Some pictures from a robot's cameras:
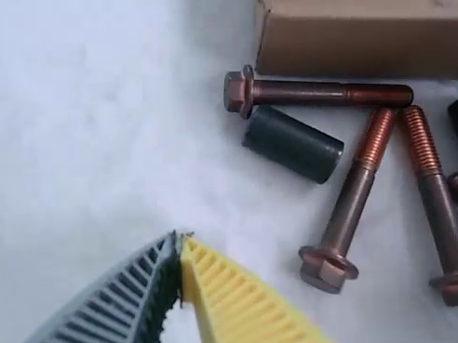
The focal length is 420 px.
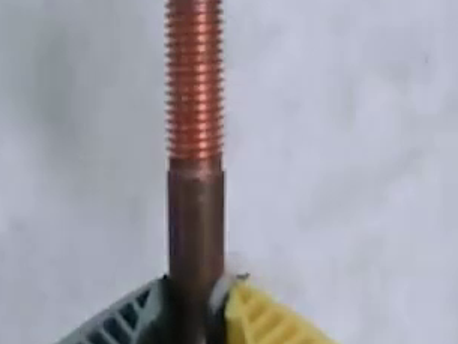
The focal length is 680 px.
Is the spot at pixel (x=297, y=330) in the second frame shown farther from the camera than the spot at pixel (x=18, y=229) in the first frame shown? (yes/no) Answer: No
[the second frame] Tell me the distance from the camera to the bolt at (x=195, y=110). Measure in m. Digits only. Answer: 0.110
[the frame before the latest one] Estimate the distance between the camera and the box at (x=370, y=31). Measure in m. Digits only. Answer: 0.151
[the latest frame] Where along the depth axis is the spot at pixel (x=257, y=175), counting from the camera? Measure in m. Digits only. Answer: 0.157
